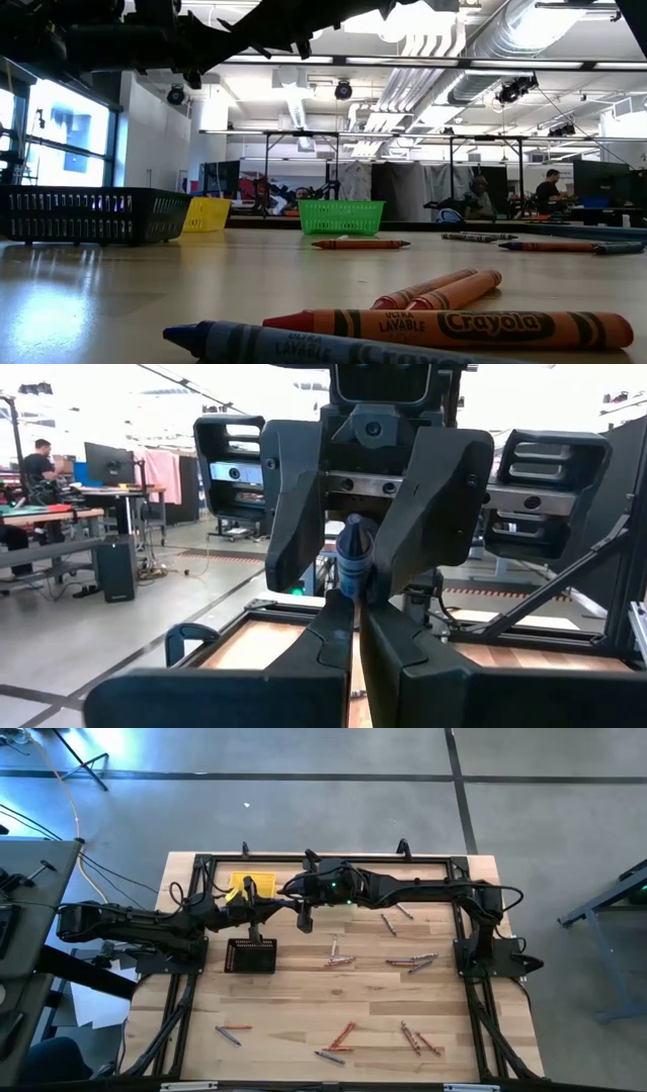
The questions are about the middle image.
the crayon @ column 351, row 589 left/right from fingers (cm; positive means right):
-0.3
up-down alignment to the crayon @ column 351, row 589, tool frame (cm; count up as positive):
1.3
